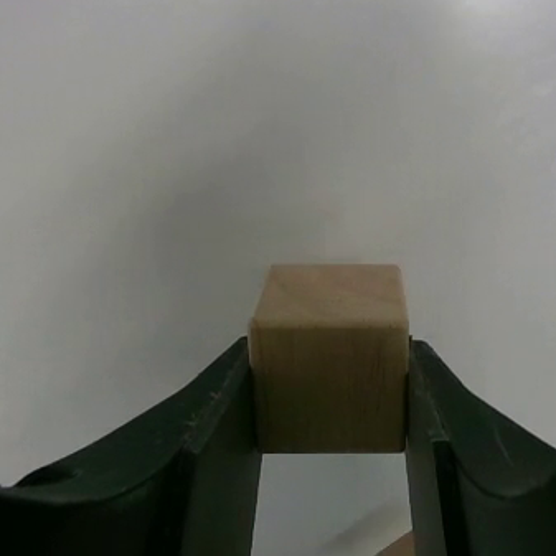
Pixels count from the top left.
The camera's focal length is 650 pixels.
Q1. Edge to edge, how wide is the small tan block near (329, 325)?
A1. 1.1 inches.

